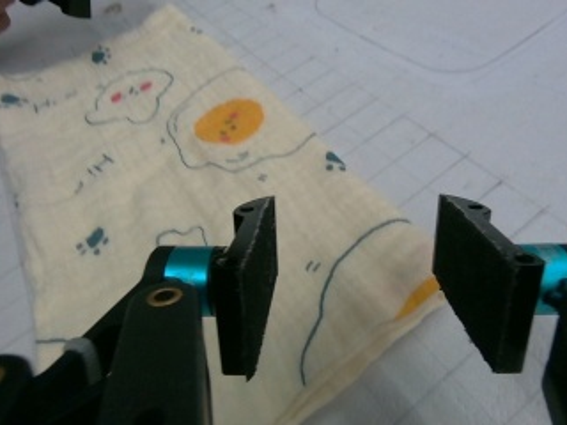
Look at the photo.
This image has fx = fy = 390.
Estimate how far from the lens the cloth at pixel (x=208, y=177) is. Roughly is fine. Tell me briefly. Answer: That's 195mm.
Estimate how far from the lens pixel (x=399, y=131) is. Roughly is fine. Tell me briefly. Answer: That's 181mm.
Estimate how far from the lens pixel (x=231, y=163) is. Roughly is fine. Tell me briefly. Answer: That's 196mm.
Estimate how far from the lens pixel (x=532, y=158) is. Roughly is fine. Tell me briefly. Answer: That's 153mm.
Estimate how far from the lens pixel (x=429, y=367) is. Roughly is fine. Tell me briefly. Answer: That's 119mm.
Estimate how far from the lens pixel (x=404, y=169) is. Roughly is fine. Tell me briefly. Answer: That's 167mm.
